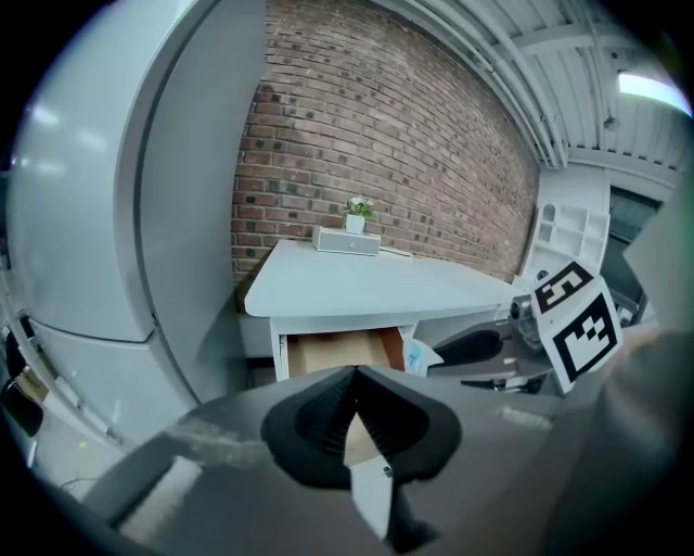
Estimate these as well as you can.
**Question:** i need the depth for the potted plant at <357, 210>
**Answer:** 57.8 centimeters.

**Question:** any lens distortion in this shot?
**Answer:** yes, strong fisheye with dark corners

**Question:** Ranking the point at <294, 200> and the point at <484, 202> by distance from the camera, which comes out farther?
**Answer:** I think the point at <484, 202>.

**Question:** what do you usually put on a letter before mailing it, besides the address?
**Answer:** a postage stamp

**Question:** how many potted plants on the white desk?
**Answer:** one

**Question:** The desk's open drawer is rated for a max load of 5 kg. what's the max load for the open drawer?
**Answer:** The open drawer is rated for a max load of 5 kg.

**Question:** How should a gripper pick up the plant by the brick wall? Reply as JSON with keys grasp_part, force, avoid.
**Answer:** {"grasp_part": "sides of the pot", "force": "gentle", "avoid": "squeezing the leaves or tipping the pot"}

